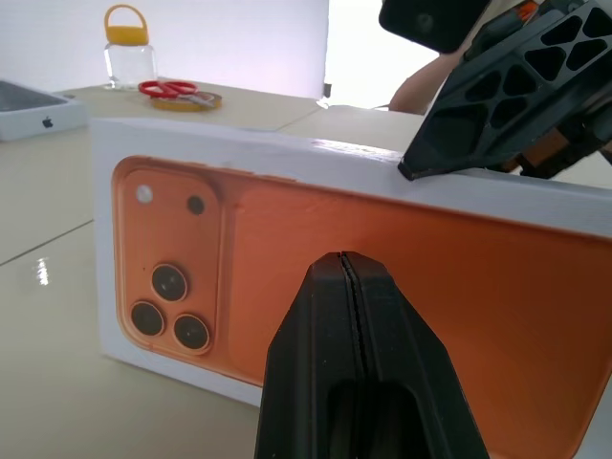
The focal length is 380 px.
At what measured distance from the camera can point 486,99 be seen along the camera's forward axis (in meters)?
0.102

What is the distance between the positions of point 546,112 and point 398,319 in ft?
0.252

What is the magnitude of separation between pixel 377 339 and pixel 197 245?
8.5 centimetres

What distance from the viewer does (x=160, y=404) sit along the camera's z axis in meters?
0.139

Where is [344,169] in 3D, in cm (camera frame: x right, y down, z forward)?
(1.1, -1.8, 10.8)

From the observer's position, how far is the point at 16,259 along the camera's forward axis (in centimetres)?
21.5

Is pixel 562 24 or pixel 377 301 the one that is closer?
pixel 377 301

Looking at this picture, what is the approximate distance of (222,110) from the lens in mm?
567

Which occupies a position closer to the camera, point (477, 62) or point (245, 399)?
point (477, 62)

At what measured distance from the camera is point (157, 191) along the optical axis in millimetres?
129

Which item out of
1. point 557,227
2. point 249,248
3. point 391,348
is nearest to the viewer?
point 391,348

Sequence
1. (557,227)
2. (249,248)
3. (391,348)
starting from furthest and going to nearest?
(249,248) → (557,227) → (391,348)

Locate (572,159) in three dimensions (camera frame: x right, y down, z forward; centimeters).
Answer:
(8.4, -2.3, 11.9)

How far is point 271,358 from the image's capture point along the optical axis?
2.52 inches

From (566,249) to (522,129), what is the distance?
0.112 ft

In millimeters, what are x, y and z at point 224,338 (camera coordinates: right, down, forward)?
(-30, 39, 137)

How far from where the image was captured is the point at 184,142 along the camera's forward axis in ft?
0.395

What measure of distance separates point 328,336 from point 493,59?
0.290ft

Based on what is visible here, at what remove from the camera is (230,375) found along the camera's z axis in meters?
0.140

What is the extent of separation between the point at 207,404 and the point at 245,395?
0.047ft

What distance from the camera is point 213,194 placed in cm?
12.3

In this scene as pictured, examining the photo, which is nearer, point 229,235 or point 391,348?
point 391,348

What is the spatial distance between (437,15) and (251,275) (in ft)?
0.424
